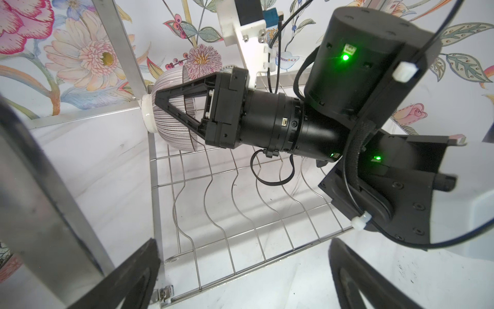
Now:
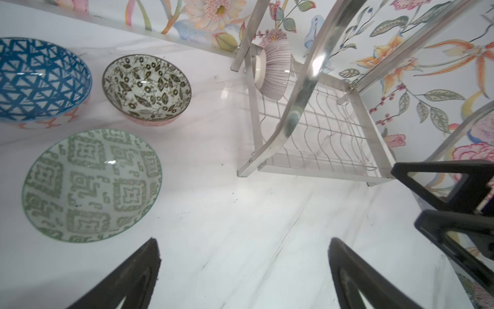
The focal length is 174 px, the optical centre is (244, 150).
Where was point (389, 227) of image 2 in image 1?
[445, 270]
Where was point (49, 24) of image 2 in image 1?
out of view
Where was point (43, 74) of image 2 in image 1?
out of view
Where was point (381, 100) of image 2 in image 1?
hidden
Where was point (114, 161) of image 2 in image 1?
out of view
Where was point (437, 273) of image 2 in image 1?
out of view
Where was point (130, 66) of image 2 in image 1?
out of view
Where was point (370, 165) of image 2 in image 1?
hidden
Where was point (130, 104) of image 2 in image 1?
out of view
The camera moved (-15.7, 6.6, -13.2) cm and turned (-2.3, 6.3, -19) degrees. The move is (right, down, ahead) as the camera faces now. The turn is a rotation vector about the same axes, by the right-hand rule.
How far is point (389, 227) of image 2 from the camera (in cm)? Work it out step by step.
Same point in image 1: (445, 270)
Lens distortion: small, but non-square pixels can throw off triangulation
Depth by eye ≈ 43.7 cm
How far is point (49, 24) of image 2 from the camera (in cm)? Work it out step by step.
Same point in image 1: out of view, so can't triangulate
Depth by eye ≈ 29.4 cm
